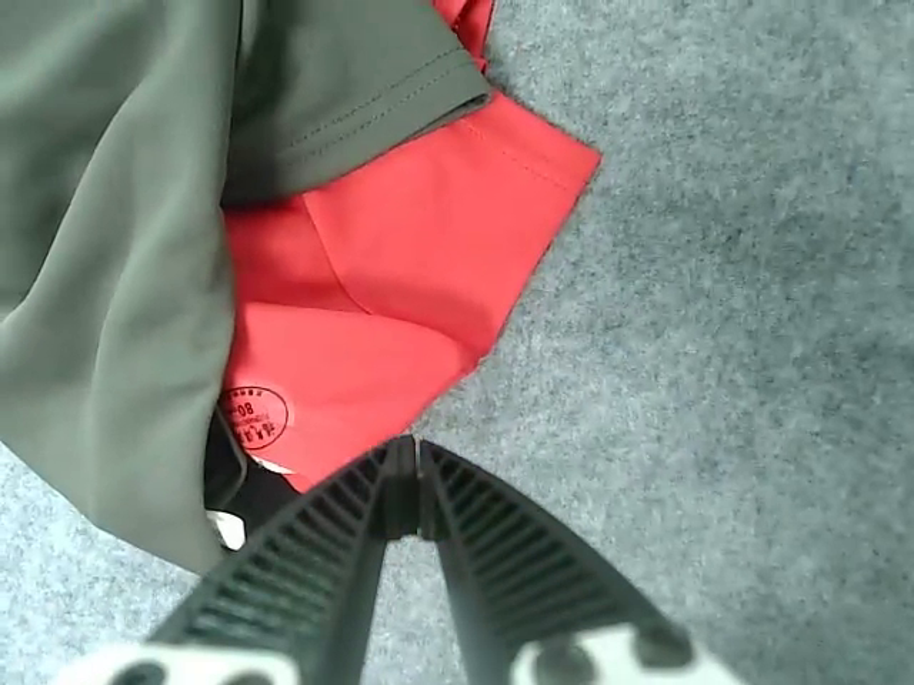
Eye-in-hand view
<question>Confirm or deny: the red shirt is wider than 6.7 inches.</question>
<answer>No.</answer>
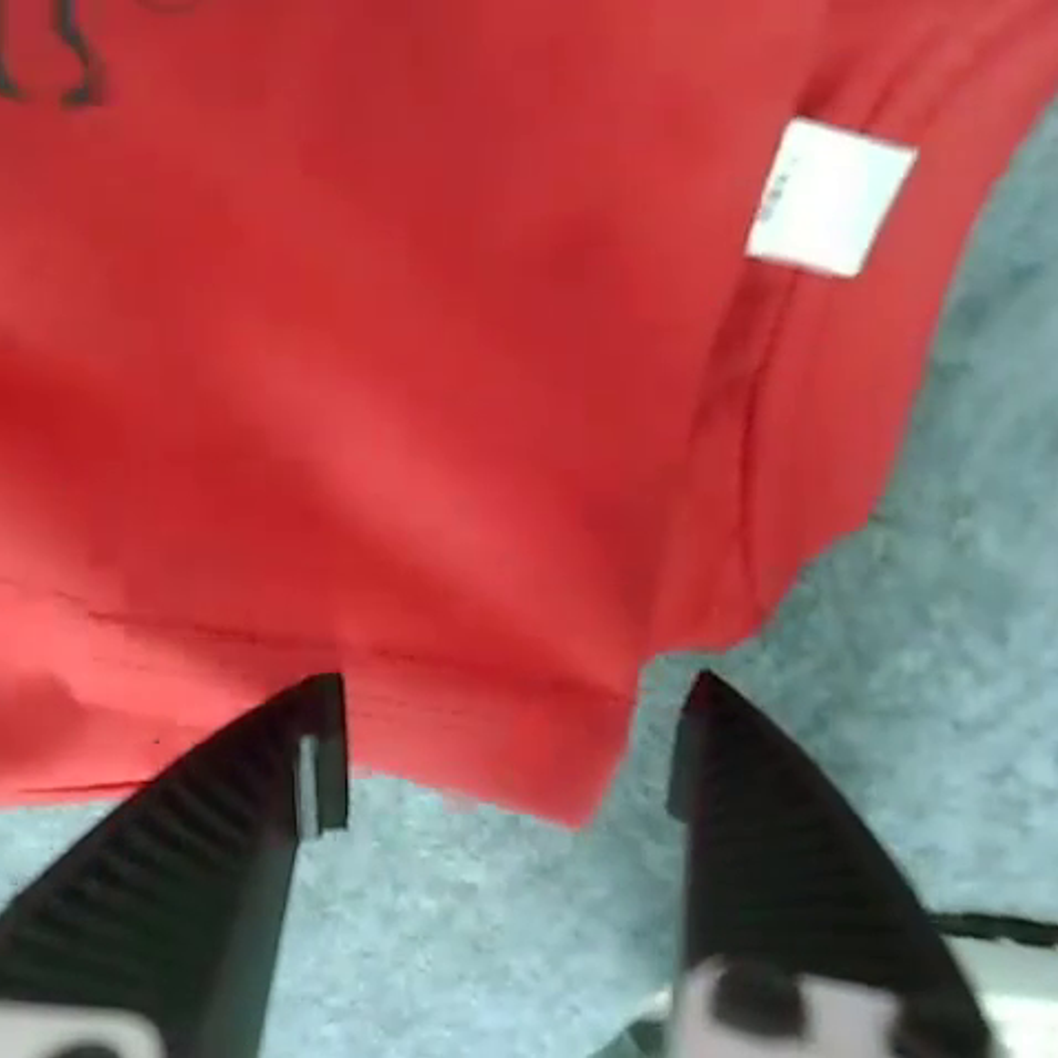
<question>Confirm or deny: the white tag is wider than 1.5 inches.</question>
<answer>No.</answer>
